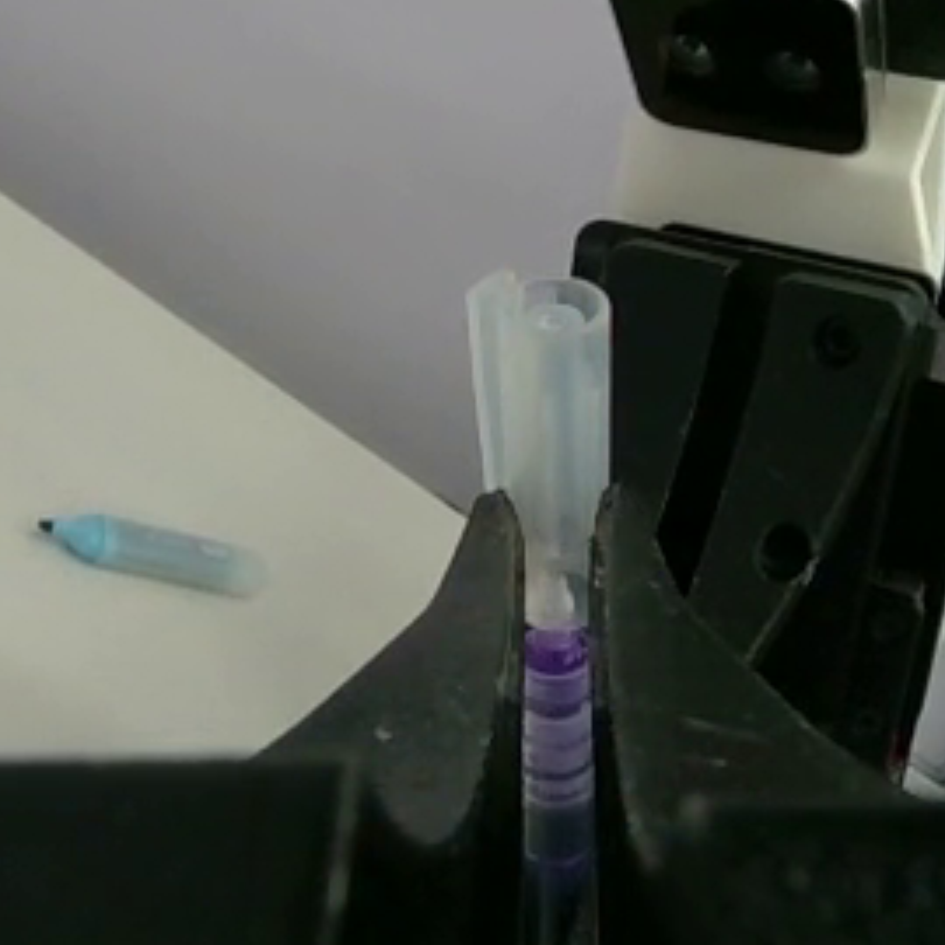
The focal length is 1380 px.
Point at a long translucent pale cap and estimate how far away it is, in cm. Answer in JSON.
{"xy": [533, 330], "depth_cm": 12.8}
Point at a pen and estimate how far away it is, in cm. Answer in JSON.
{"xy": [106, 540], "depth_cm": 57.2}
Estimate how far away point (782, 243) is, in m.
0.233
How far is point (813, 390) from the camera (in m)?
0.213
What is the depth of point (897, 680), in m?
0.230
